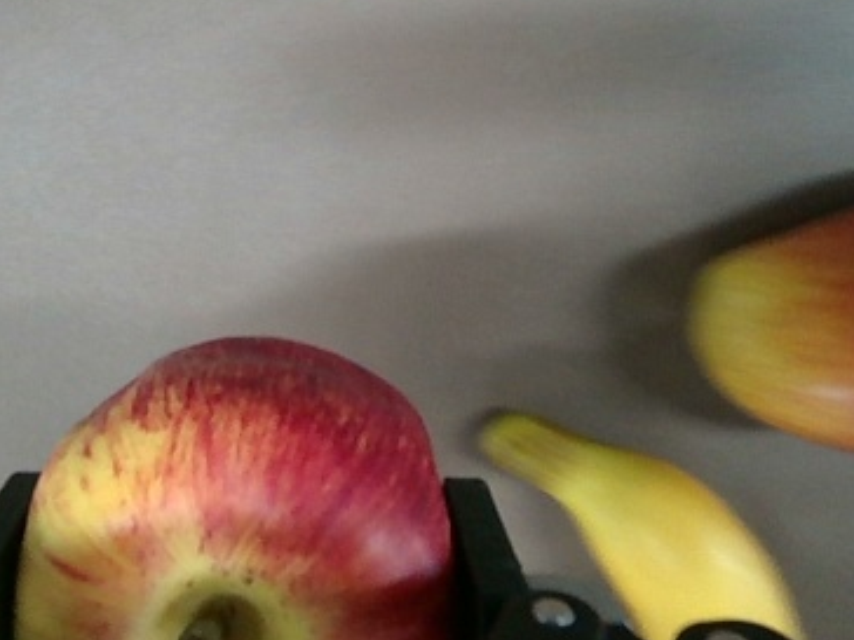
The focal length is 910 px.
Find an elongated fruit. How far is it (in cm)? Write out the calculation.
Location: (679, 559)
Edge pixels: (602, 569), (702, 484)
Apparent size = sqrt((702 - 602)^2 + (569 - 484)^2) = 131 px
Physical size: about 3.5 cm
Distance = focal length * physical size / apparent size = 910 * 3.5 / 131 = 24.3 cm
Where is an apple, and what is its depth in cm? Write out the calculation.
Location: (235, 559)
Edge pixels: (24, 545), (449, 545)
Apparent size = 449 - 24 = 425 px
Physical size: about 6.2 cm
Distance = focal length * physical size / apparent size = 910 * 6.2 / 425 = 13.3 cm
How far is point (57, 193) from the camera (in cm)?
27.1
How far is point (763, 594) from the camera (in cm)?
23.5
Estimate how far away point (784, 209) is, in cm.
25.0
